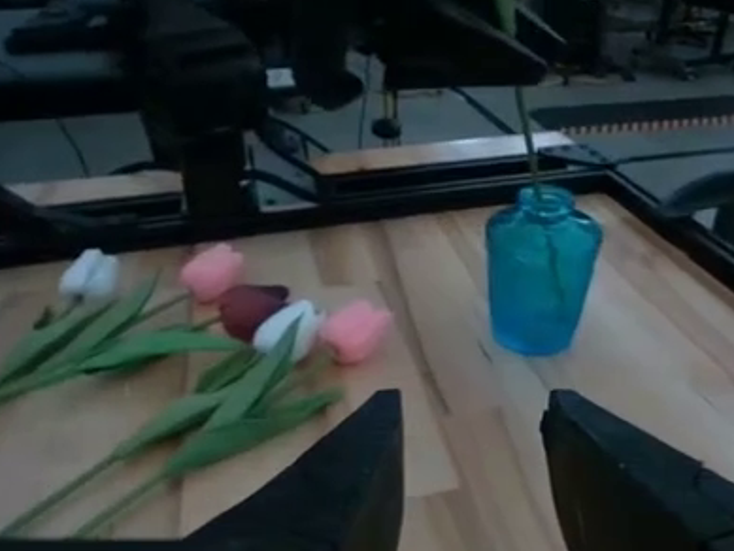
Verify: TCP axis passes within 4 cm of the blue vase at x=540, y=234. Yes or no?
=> No.
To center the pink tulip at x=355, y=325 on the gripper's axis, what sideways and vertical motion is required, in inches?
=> To line the gripper up with the pink tulip at x=355, y=325 in its own frame, it should move 2.1 in to the left and 3.3 in down.
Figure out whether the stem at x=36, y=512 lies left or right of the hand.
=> Left!
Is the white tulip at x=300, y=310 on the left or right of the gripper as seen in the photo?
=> Left!
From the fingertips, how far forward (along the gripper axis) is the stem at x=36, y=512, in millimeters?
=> About 141 mm.
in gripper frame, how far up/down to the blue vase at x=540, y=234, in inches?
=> The up/down offset of the blue vase at x=540, y=234 from the tool axis, in the end effector's frame, is 1.1 in down.
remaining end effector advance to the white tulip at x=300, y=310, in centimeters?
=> 25.6 cm or so.
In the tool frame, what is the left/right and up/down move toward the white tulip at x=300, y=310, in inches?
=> Move the gripper 3.4 in to the left and 3.0 in down.
